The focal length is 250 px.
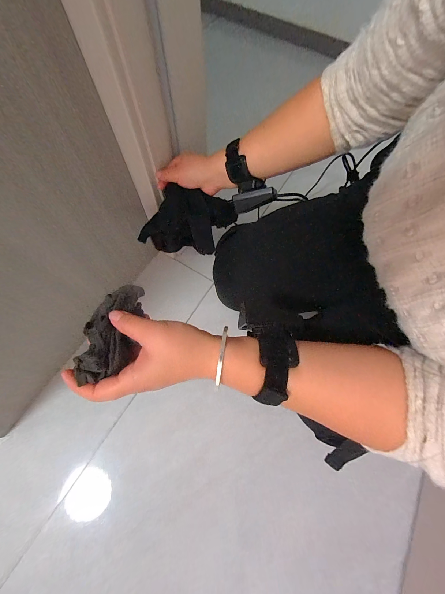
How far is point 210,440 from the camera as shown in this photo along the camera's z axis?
55.9 cm

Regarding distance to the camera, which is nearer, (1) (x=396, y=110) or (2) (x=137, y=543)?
(1) (x=396, y=110)

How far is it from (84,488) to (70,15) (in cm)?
86.3

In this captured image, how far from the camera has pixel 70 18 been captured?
38.5 cm

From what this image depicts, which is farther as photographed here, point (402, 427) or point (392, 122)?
point (392, 122)

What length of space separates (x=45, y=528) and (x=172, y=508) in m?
0.263

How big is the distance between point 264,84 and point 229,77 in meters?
0.090

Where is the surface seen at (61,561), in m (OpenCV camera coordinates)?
(-0.322, 0.529, 0.494)

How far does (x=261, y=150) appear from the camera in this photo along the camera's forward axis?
352mm

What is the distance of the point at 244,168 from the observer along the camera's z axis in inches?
14.87

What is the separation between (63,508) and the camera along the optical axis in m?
0.523

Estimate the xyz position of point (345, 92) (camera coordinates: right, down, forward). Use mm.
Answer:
(125, -208, 251)

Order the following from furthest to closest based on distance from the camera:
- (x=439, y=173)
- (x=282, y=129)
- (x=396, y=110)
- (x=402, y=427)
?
(x=282, y=129) > (x=396, y=110) > (x=402, y=427) > (x=439, y=173)

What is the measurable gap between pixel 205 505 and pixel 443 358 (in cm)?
56.0

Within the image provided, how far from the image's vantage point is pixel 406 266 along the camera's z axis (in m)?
0.193

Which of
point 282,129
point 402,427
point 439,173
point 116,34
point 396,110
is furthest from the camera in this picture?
point 116,34

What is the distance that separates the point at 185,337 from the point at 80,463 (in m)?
0.543

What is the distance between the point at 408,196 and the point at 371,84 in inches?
4.81

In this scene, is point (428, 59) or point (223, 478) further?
point (223, 478)

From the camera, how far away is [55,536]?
0.506 metres

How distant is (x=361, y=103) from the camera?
242mm

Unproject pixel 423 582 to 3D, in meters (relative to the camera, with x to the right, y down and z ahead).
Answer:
(0.489, 0.693, 0.599)

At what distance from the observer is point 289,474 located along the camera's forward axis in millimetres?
532
